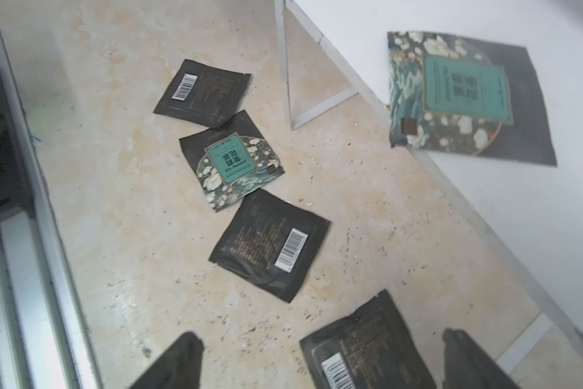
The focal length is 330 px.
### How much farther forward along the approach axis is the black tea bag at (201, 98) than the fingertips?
0.290m

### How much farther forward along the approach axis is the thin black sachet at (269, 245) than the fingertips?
0.167m

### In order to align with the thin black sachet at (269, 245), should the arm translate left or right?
Left

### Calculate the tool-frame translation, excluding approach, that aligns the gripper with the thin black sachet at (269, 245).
Left: 0.053m, down: 0.115m

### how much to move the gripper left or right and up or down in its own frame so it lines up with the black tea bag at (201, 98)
Left: 0.143m, down: 0.026m

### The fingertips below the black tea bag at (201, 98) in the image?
Yes

